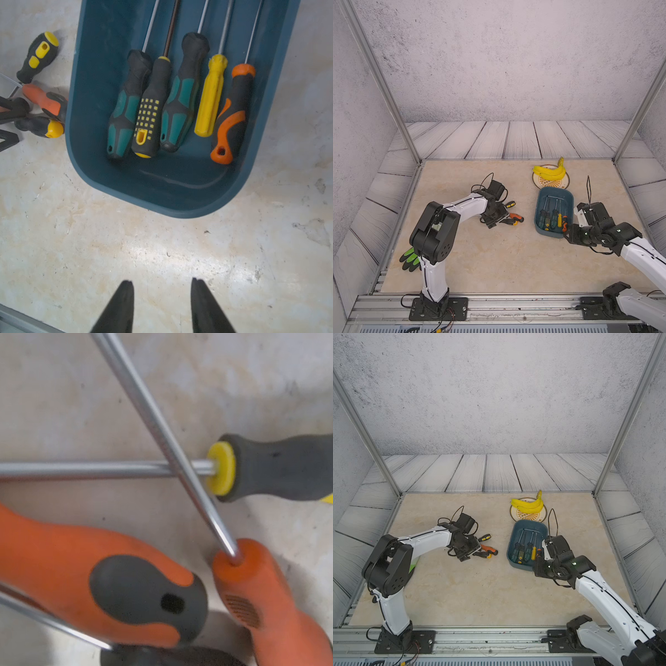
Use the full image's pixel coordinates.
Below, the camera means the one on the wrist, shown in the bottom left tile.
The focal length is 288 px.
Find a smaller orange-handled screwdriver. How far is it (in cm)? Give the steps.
Pixel: (284, 628)
Endpoints: (253, 649), (308, 615)
Size in the image = sqrt((308 - 253)^2 + (649 - 615)^2) = 65 px
Real size ≈ 2.3 cm
Distance = focal length * real size / size in the image = 288 * 2.3 / 65 = 10.2 cm
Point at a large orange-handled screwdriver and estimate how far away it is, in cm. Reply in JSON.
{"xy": [30, 561], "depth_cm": 6.3}
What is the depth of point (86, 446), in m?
0.076
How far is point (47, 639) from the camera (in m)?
0.096
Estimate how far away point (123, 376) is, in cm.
7.2
